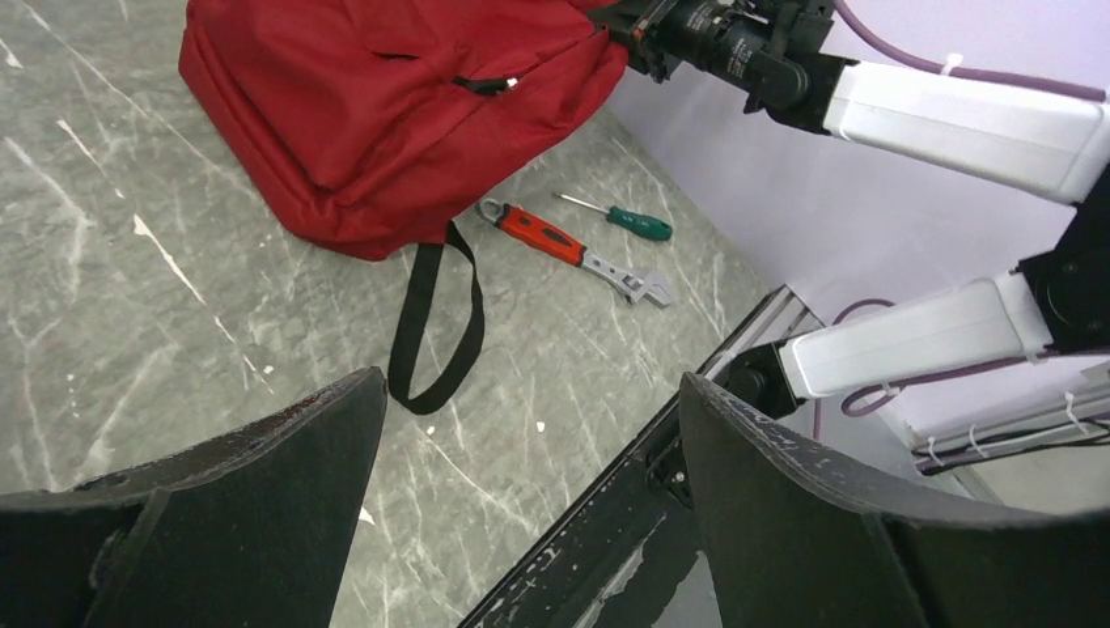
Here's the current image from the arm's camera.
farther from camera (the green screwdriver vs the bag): the green screwdriver
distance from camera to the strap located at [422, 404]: 50.3 cm
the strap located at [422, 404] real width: 8.1 cm
